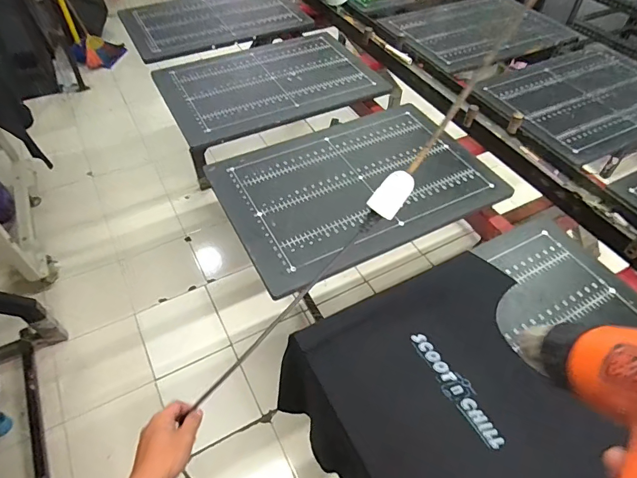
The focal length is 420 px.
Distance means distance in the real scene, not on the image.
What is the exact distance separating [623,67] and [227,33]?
1.363m

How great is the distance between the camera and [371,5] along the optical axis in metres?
1.625

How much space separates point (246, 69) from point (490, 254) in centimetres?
91.3

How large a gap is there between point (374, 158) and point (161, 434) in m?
0.740

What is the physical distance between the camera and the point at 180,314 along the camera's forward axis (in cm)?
174.0

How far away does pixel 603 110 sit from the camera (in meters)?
1.215

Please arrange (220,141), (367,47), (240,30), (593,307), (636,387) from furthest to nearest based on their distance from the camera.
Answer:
(240,30), (367,47), (220,141), (593,307), (636,387)

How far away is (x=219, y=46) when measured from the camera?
1.434 m

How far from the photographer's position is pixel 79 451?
1.483m

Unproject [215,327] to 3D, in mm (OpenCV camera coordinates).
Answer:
(-418, 360, 1689)

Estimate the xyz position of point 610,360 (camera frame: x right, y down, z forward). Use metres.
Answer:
(0.191, 0.079, 0.272)

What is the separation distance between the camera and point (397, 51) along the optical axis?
1.346 metres

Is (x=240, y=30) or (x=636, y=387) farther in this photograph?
(x=240, y=30)

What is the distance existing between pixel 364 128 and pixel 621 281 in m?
0.676

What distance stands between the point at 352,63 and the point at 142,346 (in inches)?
52.36

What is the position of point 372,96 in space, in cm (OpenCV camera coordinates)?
(16.1, -42.7, 124.3)

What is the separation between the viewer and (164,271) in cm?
209.8

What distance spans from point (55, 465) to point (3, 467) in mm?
172

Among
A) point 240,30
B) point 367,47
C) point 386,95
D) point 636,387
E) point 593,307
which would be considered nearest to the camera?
point 636,387

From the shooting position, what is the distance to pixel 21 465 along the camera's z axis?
1.463 metres

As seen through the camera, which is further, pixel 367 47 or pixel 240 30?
pixel 240 30

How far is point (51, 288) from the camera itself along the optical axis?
1917 millimetres
